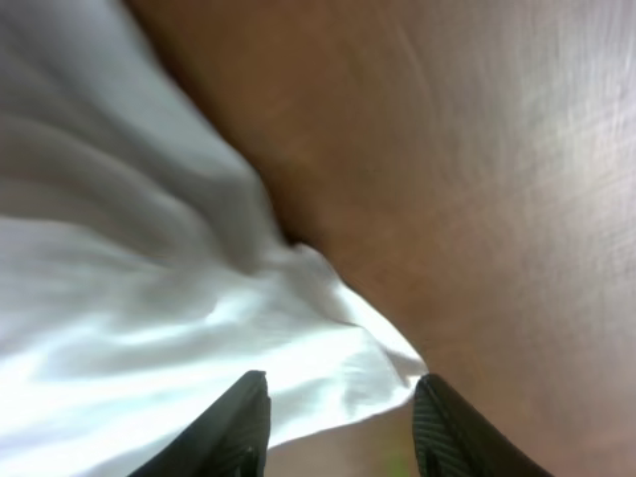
Q1. What's the depth of the white cloth at [121, 266] in this frame? I need it in cm. Not visible? Then just say "none".
A1. 11.0 centimeters.

Q2. Estimate depth: the point at [619, 72]. I need it in cm.
A2. 8.0 centimeters.

